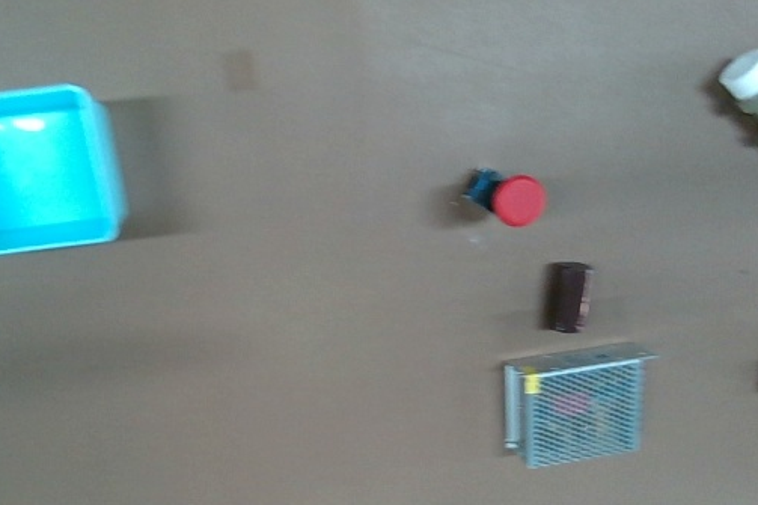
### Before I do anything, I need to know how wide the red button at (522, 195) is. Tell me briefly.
Best guess: 4 centimeters.

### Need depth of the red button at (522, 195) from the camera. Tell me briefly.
Estimated at 43 centimeters.

